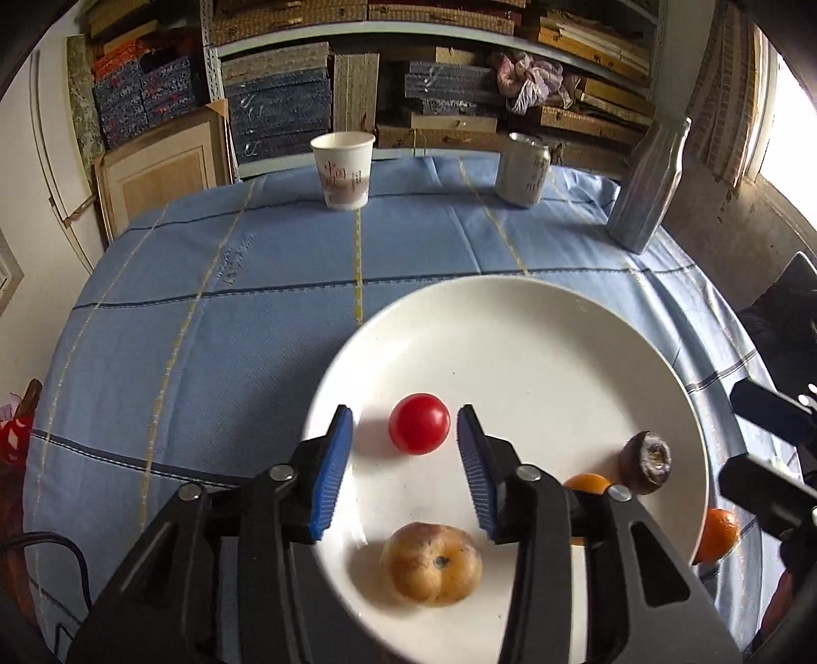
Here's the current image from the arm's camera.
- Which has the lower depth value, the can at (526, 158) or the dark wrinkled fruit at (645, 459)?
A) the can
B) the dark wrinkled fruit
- B
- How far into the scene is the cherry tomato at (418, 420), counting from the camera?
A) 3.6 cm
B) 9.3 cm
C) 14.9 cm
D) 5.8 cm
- C
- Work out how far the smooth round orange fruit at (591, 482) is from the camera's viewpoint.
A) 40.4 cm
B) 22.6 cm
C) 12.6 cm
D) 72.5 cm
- C
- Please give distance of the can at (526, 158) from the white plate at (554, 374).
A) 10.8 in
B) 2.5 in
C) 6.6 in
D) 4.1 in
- A
